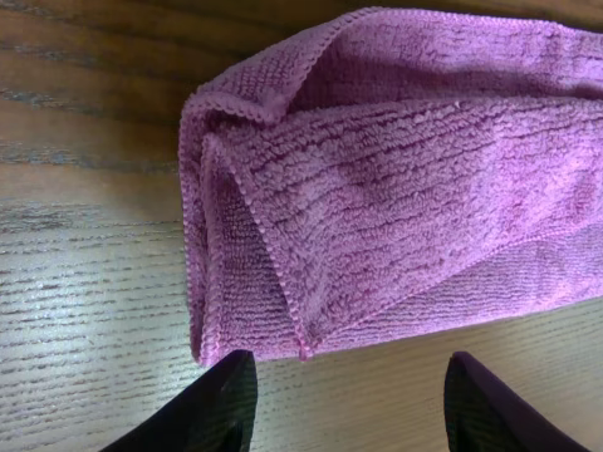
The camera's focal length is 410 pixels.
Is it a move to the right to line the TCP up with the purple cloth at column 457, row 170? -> Yep
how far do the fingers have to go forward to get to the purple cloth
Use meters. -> 0.063 meters ahead.
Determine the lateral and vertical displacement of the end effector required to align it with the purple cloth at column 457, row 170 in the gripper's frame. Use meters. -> Move the gripper 0.038 meters to the right and 0.028 meters up.
